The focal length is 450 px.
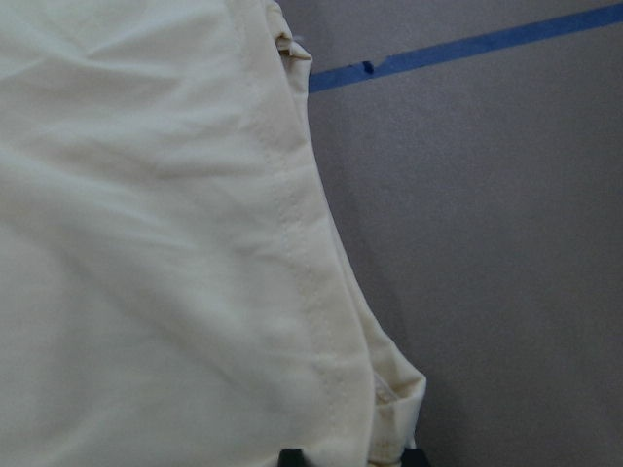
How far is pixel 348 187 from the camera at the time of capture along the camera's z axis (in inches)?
7.47

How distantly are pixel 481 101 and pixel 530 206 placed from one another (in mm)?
52

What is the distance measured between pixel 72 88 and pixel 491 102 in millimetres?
196

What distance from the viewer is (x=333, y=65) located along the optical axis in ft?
0.692

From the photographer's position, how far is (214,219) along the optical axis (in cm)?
18.5

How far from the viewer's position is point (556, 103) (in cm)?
19.4

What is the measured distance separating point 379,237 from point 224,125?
86 mm

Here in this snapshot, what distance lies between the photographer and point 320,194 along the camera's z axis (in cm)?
18.2

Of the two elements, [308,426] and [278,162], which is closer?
[308,426]

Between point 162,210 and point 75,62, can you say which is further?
point 75,62

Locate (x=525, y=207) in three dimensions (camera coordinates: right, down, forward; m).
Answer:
(0.085, -0.010, 0.179)

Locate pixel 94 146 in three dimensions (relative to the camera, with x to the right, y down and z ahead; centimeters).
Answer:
(-9.9, -3.9, 20.4)

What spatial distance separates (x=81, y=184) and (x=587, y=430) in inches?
8.57

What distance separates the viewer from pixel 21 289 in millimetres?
181

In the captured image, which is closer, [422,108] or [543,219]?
[543,219]

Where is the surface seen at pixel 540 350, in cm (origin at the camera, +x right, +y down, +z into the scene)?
(8.2, 4.2, 16.1)

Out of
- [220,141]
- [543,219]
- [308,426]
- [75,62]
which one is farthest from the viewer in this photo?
[75,62]

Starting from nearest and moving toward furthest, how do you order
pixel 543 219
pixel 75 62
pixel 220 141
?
pixel 543 219
pixel 220 141
pixel 75 62

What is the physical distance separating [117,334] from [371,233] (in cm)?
10.6

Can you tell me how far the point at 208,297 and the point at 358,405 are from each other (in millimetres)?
68

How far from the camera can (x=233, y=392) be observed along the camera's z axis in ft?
0.530

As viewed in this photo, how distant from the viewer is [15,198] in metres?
0.197

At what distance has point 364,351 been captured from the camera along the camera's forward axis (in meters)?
0.161
